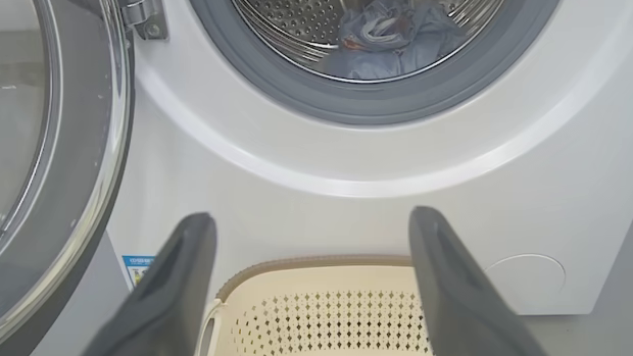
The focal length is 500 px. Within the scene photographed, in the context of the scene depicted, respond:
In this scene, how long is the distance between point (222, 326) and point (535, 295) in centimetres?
36.5

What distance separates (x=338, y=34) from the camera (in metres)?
0.639

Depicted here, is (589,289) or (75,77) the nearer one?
(75,77)

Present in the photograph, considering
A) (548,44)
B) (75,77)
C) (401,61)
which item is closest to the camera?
(75,77)

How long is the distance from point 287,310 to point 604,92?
40.1 cm

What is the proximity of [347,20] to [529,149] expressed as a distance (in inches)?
11.46

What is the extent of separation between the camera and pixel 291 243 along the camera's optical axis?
0.565 metres

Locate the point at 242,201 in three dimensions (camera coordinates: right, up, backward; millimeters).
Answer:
(-76, -25, -530)

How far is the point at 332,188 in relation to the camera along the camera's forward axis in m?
0.523

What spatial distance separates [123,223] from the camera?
1.823 feet

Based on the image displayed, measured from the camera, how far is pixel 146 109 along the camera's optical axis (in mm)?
465

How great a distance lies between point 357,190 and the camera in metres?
0.524

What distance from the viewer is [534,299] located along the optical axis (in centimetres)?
60.8

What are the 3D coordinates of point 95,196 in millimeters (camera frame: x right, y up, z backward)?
(-125, -11, -288)

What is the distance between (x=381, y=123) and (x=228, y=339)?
273 millimetres

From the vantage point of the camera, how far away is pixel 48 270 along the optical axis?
0.266m

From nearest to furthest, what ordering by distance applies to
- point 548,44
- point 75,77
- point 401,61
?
1. point 75,77
2. point 548,44
3. point 401,61

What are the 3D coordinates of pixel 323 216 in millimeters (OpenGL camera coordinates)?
(8, -42, -539)

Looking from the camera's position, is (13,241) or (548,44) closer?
(13,241)

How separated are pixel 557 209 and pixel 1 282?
49.2 cm

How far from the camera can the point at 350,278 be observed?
0.573 metres

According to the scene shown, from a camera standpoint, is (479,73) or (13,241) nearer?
(13,241)

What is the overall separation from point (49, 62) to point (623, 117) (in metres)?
0.474
